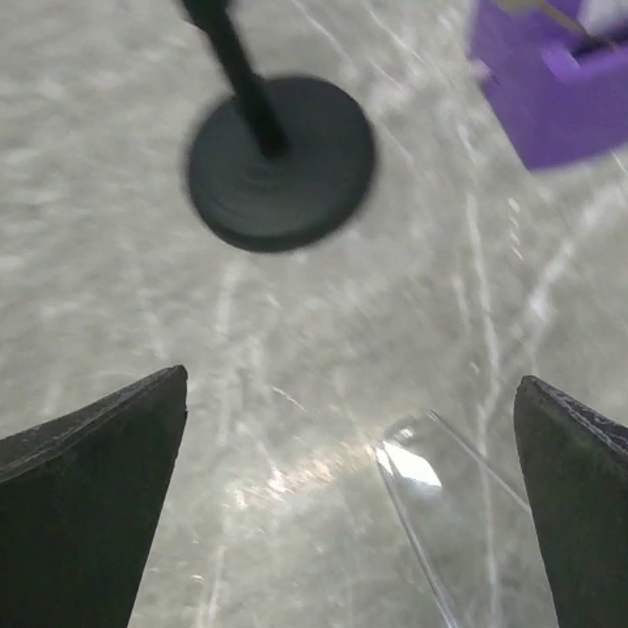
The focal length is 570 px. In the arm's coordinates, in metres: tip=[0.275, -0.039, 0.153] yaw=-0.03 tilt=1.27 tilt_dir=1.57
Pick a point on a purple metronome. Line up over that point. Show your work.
Purple metronome: at (586, 59)
Spot straight below the gripper: (390, 459)
Gap right in the picture: about 0.099 m
Gap up in the picture: about 0.173 m
Picture right, in the arm's axes = (cos(yaw), sin(yaw)) = (cos(-0.03), sin(-0.03)) = (1.000, -0.030)
Picture up, in the arm's axes = (-sin(yaw), cos(yaw)) = (0.030, 1.000)
Move = gap right * picture right + gap up * picture up = 0.099 * (1.000, -0.030) + 0.173 * (0.030, 1.000) = (0.104, 0.170) m
Goal = tip + move = (0.275, -0.039) + (0.104, 0.170) = (0.379, 0.131) m
Distance to move = sqrt(0.104^2 + 0.170^2) = 0.199 m
Already lined up (within 0.02 m)? 0.199 >= 0.02, so no
